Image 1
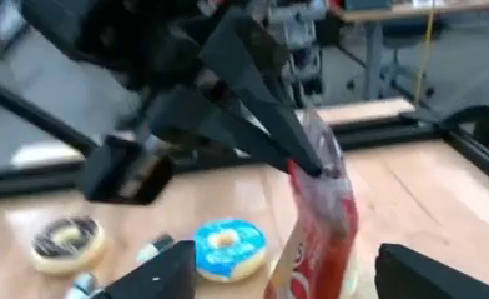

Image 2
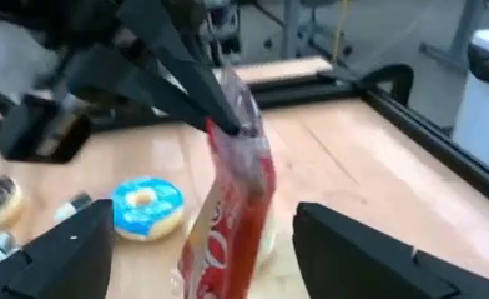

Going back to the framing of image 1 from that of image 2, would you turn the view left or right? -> Left
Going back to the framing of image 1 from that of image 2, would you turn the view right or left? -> Left
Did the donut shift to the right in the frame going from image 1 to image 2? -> No
